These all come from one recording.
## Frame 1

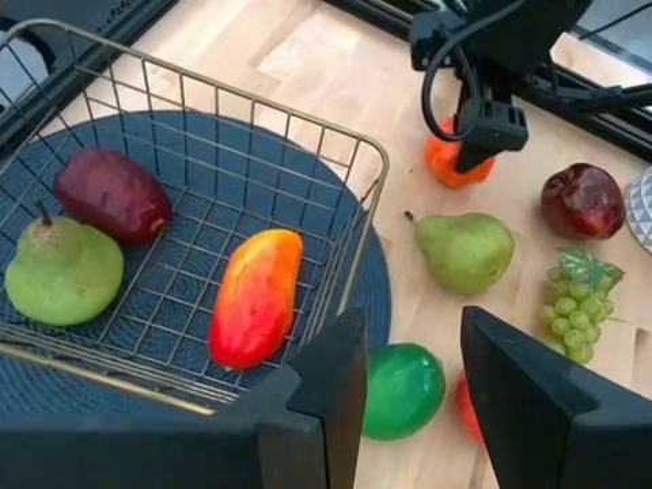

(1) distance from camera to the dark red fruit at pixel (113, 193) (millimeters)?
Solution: Measured from the camera, the dark red fruit at pixel (113, 193) is 362mm away.
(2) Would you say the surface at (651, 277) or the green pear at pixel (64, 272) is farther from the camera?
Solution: As for the surface at (651, 277) and the green pear at pixel (64, 272), the farther away is the surface at (651, 277).
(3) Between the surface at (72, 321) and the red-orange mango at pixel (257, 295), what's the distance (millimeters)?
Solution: The distance of the surface at (72, 321) from the red-orange mango at pixel (257, 295) is about 133mm.
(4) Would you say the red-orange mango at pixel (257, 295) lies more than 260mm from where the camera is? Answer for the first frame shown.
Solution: Yep.
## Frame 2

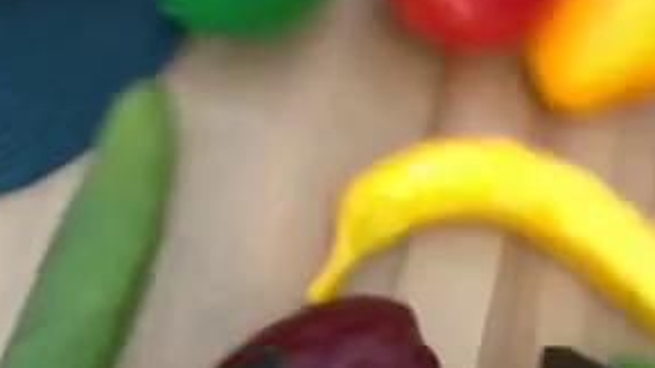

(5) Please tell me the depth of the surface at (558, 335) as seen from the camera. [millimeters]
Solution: From where the picture was taken, the surface at (558, 335) is about 319mm away.
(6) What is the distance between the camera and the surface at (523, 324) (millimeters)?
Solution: The surface at (523, 324) has a depth from the camera of 316mm.
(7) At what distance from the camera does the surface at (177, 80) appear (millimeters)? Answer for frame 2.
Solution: The range from the camera to the surface at (177, 80) is 306mm.
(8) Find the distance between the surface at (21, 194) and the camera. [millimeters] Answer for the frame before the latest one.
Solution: The surface at (21, 194) is at a depth of 408mm.
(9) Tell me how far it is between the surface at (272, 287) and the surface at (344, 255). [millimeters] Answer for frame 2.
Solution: The surface at (272, 287) and the surface at (344, 255) are 32mm apart.
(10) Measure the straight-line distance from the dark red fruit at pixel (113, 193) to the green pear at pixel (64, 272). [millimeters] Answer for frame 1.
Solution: The segment joining the dark red fruit at pixel (113, 193) and the green pear at pixel (64, 272) has a length of 73mm.
